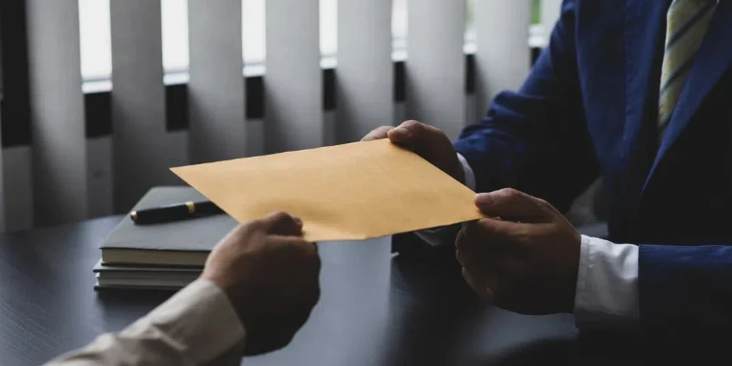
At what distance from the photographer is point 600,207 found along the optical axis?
8.28 ft

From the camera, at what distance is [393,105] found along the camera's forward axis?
2210mm

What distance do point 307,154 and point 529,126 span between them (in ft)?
2.10

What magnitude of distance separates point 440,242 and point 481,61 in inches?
42.2

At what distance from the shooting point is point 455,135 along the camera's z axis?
2.27m

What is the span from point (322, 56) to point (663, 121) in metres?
0.93

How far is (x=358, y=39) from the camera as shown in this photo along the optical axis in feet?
6.85

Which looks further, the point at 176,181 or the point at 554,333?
the point at 176,181

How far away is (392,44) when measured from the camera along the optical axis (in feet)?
7.22

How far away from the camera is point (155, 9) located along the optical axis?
5.86 feet

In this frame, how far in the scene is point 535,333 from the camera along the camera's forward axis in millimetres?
1078

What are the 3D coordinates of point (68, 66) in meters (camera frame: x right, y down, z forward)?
(-0.49, -0.19, 1.69)

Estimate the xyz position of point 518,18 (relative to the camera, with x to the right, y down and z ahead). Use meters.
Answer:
(0.35, -0.37, 2.33)

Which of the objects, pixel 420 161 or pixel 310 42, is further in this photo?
pixel 310 42

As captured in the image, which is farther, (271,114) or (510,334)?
(271,114)

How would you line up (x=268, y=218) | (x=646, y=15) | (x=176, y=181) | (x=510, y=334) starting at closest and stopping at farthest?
1. (x=268, y=218)
2. (x=510, y=334)
3. (x=646, y=15)
4. (x=176, y=181)

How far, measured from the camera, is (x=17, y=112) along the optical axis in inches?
67.6

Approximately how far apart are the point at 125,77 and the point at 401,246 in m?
0.70

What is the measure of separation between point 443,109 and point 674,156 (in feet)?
3.18

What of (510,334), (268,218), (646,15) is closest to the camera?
(268,218)

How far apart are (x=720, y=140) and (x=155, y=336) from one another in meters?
0.84

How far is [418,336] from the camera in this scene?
1.06m

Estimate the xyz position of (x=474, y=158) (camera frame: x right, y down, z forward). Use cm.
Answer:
(16, -4, 153)
